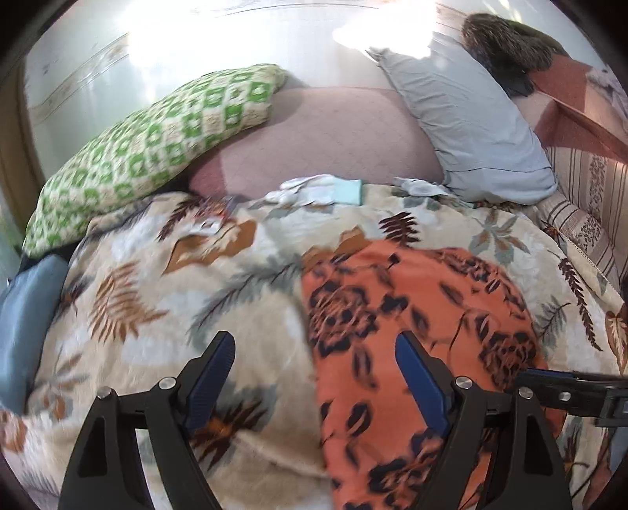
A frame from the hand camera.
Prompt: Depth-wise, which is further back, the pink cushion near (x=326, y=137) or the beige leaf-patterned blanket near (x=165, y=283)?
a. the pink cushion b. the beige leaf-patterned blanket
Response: a

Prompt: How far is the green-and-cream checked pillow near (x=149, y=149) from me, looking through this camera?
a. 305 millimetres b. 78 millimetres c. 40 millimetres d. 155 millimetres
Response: a

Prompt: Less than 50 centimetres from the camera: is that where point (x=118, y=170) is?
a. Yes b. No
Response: a

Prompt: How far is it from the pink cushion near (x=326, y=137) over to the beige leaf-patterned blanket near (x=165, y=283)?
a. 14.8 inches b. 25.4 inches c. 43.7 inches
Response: a

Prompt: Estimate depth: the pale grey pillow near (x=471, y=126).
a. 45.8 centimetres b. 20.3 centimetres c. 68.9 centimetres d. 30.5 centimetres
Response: d

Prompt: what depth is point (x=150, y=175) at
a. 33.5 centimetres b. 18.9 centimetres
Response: a

